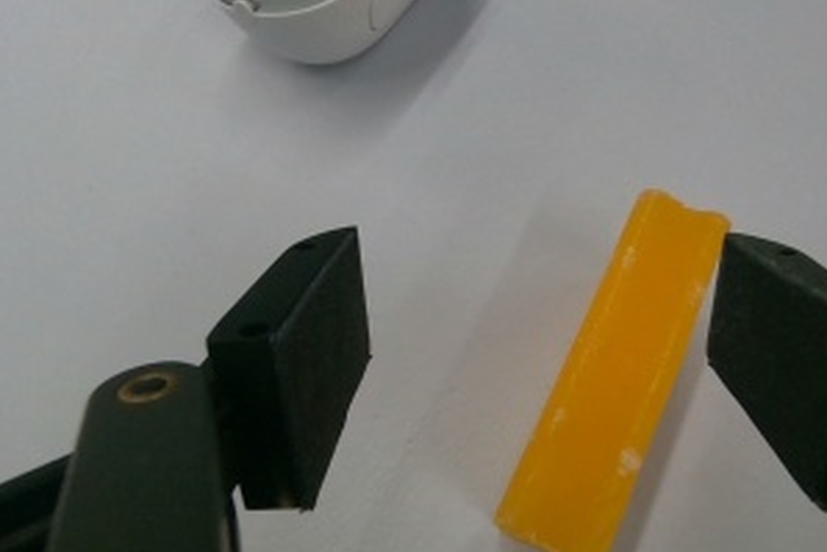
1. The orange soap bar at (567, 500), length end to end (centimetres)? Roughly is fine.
10 centimetres
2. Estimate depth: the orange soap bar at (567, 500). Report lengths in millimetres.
144 millimetres
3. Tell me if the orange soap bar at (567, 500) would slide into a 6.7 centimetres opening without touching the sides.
yes
